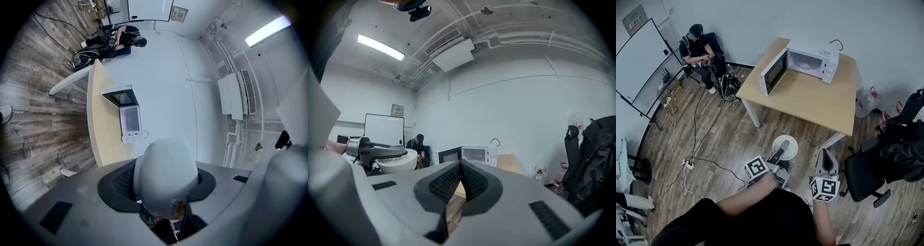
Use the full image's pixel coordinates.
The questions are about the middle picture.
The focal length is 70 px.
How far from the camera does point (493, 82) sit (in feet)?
4.18

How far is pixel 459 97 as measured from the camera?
5.345ft

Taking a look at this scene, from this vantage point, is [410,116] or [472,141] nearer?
[472,141]

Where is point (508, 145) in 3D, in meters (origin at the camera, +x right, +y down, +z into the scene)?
(0.766, 0.369, 1.042)

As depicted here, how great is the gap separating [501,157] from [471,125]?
768 mm

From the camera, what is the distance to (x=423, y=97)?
2399mm

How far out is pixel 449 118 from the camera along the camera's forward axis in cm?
168.6

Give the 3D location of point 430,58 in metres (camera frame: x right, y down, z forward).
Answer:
(-0.827, -1.655, 1.423)

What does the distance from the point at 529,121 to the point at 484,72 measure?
1324 mm

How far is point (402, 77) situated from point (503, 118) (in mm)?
3148

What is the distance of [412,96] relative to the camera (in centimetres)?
250.8

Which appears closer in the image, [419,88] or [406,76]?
[406,76]

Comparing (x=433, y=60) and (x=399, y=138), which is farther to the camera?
(x=399, y=138)

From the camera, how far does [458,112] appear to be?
5.211 feet

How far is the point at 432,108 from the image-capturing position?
2.05 metres

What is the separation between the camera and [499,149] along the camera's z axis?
1.11 m

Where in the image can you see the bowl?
(398,162)

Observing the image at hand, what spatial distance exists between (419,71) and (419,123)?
1.68 meters
